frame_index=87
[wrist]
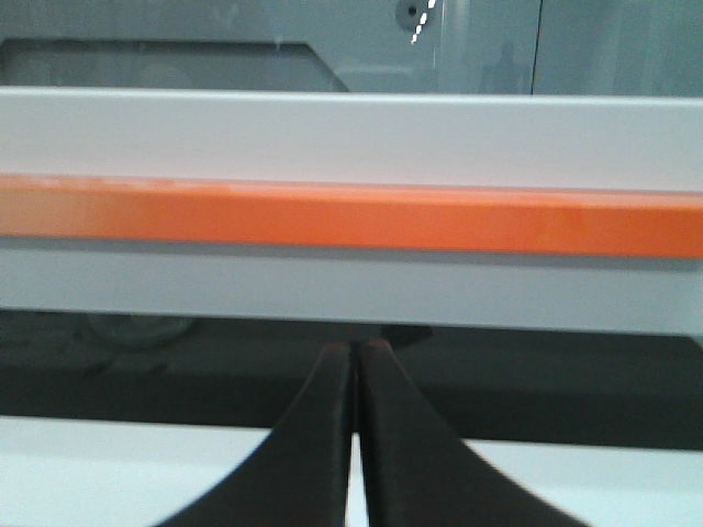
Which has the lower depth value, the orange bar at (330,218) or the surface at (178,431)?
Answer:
orange bar at (330,218)
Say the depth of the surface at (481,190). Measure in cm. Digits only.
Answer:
22.6
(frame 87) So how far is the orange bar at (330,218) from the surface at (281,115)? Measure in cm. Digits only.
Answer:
5.0
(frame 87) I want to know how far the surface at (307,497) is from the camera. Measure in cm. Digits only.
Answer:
6.5
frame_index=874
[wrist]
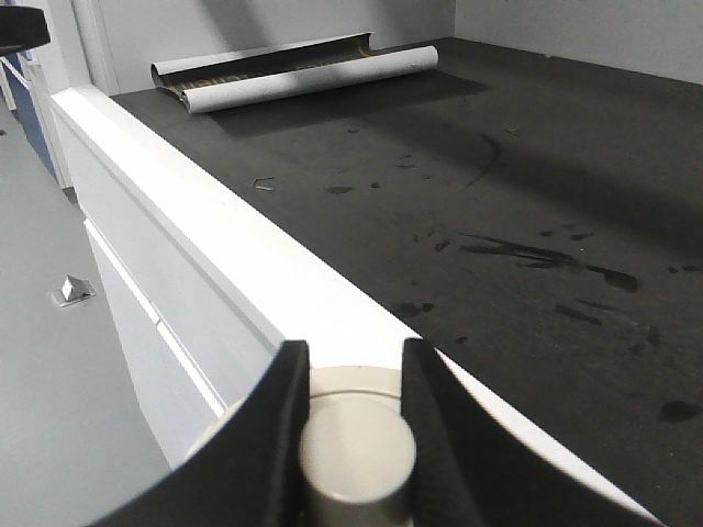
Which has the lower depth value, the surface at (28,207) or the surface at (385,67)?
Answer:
surface at (385,67)
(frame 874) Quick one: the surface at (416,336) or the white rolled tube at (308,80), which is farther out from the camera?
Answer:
white rolled tube at (308,80)
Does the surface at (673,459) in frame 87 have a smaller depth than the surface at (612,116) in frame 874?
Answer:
Yes
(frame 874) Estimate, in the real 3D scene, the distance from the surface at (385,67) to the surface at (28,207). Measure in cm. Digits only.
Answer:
228.5
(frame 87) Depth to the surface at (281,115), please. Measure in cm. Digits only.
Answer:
22.7
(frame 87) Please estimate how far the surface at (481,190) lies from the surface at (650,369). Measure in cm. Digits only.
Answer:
24.8
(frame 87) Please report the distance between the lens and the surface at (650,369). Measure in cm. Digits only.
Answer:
38.5
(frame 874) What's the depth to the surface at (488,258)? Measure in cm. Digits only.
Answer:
42.1
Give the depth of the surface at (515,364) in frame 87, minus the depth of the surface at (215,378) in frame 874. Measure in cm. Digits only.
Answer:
-13.2
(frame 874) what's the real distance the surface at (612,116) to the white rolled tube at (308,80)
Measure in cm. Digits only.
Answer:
41.8
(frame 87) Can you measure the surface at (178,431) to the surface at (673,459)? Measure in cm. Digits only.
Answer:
23.9
